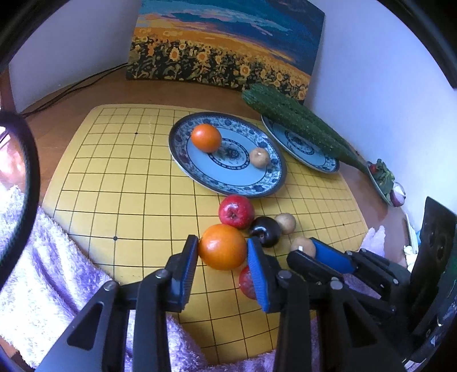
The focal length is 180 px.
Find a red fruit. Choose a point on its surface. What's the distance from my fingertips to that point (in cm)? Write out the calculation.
Where the fingertips would meet: pixel (220, 240), depth ≈ 13.1 cm
Red fruit: pixel (237, 212), depth ≈ 13.6 cm
Ahead = object depth − fingertip depth = 13.6 − 13.1 = 0.5 cm
Right of the fingertips ≈ 1.3 cm
Down from the fingertips ≈ -2.1 cm
Distance = √(ahead² + right² + down²) = √(0.5² + 1.3² + (-2.1)²) = 2.5 cm
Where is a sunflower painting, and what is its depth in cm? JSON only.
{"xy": [235, 44], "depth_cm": 29.7}
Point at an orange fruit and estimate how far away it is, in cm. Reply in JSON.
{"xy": [222, 248], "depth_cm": 10.9}
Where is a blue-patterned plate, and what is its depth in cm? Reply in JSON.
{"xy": [226, 171], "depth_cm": 19.2}
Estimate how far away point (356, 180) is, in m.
0.320
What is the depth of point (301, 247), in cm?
13.6
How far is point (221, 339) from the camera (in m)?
0.099
